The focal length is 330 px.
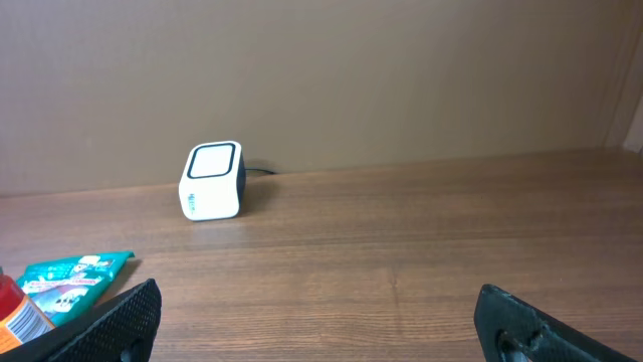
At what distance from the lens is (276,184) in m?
0.604

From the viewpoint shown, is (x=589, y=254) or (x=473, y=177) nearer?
(x=589, y=254)

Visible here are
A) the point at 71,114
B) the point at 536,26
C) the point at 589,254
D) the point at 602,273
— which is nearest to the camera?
the point at 602,273

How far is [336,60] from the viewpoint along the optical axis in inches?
21.61

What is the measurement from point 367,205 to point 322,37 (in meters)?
0.283

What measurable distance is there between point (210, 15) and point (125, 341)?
1.812ft

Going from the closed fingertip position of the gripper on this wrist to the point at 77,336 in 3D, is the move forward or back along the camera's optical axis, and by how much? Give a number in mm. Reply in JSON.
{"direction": "back", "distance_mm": 31}

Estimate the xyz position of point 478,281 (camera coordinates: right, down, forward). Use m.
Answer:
(0.169, 0.107, 0.342)

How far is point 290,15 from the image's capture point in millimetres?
520

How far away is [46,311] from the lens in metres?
0.336

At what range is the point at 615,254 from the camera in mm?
358

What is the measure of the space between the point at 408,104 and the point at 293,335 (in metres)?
0.433

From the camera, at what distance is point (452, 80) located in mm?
560

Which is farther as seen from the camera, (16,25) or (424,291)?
(16,25)

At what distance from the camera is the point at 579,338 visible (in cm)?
6.3

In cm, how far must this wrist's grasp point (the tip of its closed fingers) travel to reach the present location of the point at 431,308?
26.4

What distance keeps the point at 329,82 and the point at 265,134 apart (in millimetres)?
150

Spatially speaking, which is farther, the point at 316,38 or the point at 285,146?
the point at 285,146

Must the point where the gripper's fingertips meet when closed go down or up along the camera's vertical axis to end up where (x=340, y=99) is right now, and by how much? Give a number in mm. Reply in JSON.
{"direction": "up", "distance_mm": 178}

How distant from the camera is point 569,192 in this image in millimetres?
483

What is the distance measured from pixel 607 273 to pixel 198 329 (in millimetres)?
422

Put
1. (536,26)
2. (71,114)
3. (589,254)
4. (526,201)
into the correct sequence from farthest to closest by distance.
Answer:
1. (71,114)
2. (536,26)
3. (526,201)
4. (589,254)

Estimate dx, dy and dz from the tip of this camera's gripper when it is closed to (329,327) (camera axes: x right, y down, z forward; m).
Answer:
(0.010, 0.105, 0.214)

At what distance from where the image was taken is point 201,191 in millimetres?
487

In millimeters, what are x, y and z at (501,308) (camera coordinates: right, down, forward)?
(47, 33, 82)

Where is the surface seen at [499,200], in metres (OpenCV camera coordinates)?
(0.269, 0.031, 0.481)

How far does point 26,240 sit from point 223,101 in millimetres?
381
